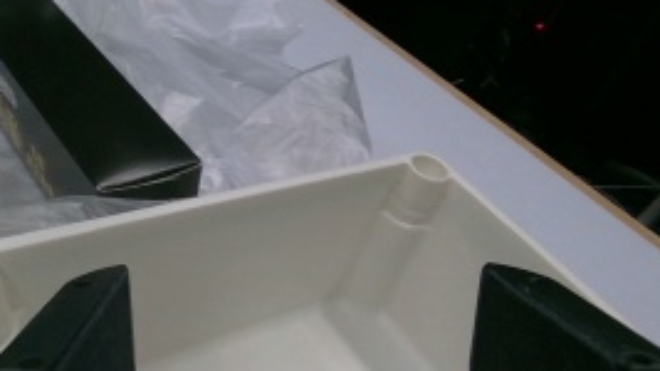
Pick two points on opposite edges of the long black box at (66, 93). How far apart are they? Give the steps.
Physical span ≈ 6.4 cm
Edges: (12, 144), (105, 59)
Span in the image = √((105 - 12)² + (144 - 59)²) = 126 px
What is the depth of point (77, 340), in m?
0.072
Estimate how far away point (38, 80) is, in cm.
24.4
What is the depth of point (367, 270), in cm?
25.0
